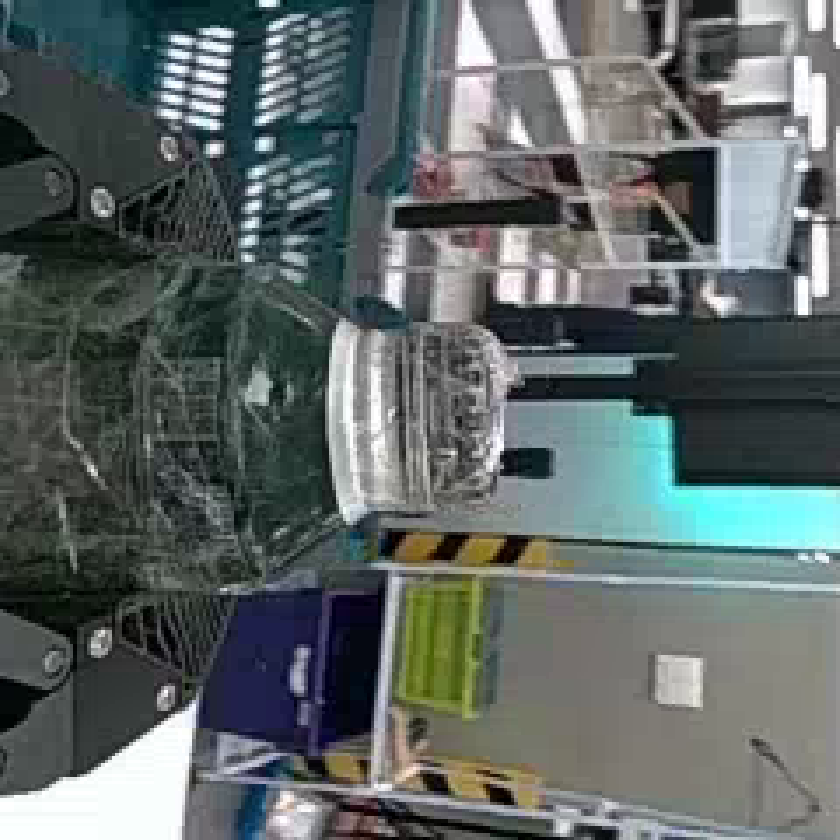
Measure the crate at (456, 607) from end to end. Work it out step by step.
Physical span ≈ 31.1 cm
Endpoints: (444, 712), (458, 584)
Span in pixels = √((458 - 444)² + (712 - 584)²) = 129 px
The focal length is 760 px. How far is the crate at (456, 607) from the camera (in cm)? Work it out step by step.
Depth = focal length · physical span / span in pixels = 760 · 31.1 / 129 = 183.2 cm
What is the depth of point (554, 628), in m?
2.135
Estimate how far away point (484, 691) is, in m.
2.021
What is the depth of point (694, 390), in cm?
139.6
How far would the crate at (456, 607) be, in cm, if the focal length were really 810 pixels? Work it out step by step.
Depth = focal length · physical span / span in pixels = 810 · 31.1 / 129 = 195.3 cm
